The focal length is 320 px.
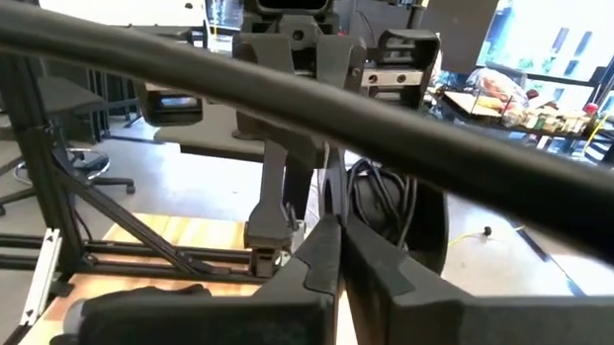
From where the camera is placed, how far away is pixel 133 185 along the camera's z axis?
2088 millimetres

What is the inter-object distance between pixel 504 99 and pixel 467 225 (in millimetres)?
890

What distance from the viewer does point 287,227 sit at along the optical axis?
1.895ft

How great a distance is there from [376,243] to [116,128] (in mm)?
3158

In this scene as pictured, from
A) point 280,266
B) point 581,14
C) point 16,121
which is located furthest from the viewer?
point 581,14

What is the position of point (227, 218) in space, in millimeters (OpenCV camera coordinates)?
(-487, 286, 1971)

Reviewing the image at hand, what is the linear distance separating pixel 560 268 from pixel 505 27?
92.75 inches

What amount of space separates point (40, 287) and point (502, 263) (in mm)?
2235

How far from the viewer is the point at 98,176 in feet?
6.936

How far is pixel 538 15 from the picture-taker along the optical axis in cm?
304.4

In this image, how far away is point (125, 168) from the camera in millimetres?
2258

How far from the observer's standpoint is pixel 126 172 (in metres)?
2.225

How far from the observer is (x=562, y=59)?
325.7 centimetres

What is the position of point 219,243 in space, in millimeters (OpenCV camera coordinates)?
(-195, 160, 717)

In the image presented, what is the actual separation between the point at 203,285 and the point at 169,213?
4.801ft

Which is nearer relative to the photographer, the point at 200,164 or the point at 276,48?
the point at 276,48

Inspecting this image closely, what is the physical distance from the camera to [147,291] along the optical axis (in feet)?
1.773

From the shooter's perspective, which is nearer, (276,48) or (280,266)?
(276,48)

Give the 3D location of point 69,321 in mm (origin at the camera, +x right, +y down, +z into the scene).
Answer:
(-367, 231, 491)

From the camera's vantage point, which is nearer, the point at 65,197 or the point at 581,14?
the point at 65,197

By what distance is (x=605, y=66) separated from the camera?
326.8cm

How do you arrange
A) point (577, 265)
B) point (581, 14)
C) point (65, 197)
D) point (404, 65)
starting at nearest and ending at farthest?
point (404, 65), point (65, 197), point (577, 265), point (581, 14)

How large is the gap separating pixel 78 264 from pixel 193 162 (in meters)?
1.929
